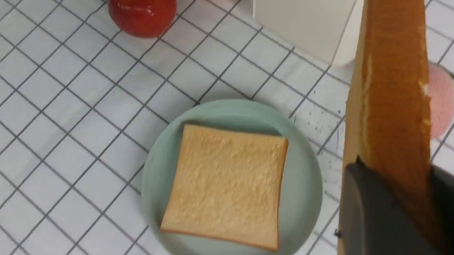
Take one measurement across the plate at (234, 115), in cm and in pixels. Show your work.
Actual size ≈ 19.3 cm
Opposite edges: (142, 177), (320, 177)
Apparent size = 320 − 142 = 178 px
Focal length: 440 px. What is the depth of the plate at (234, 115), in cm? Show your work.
Distance = focal length × actual size ÷ apparent size = 440 × 19.3 ÷ 178 = 47.7 cm
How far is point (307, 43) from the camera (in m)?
0.48
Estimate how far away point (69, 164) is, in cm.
52.0
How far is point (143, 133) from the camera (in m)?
0.52
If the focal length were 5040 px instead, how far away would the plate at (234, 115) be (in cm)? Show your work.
Distance = focal length × actual size ÷ apparent size = 5040 × 19.3 ÷ 178 = 546.5 cm
